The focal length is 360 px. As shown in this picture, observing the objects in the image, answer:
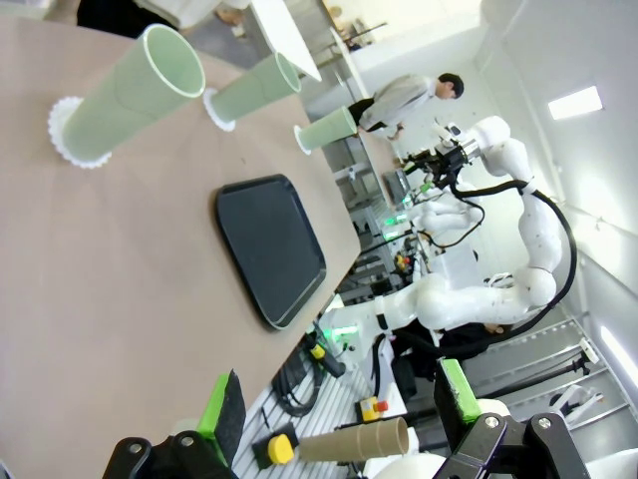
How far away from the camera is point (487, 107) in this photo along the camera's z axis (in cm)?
465.5

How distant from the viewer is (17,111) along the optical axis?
0.269 meters

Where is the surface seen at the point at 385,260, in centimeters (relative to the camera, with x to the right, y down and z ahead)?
(47.8, 10.2, 254.5)

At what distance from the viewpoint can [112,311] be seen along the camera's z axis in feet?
1.093

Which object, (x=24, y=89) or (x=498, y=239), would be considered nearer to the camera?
(x=24, y=89)

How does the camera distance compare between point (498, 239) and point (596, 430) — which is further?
point (498, 239)

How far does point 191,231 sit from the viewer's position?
0.496 metres

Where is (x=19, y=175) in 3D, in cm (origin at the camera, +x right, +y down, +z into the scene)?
(-29.1, -7.0, 26.5)

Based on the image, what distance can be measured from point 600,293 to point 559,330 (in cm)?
83.5

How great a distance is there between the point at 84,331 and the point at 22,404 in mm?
102

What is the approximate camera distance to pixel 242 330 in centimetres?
52.7

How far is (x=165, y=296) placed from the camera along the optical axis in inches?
16.21

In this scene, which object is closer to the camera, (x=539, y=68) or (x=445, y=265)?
(x=445, y=265)

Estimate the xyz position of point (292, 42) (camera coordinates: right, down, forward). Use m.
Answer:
(-0.112, -0.918, 1.463)

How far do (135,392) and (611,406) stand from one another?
364.6cm

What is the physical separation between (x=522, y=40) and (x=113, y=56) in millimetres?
4051

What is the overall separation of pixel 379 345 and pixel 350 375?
146 millimetres

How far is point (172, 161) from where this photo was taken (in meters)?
0.501

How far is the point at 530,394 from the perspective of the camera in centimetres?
301.4

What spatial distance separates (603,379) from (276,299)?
365.6 cm

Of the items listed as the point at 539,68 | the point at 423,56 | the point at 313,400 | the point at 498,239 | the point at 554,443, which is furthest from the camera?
the point at 498,239

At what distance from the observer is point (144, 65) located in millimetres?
261

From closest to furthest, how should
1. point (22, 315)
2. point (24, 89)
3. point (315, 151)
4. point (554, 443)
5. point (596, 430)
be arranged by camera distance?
point (554, 443)
point (22, 315)
point (24, 89)
point (315, 151)
point (596, 430)
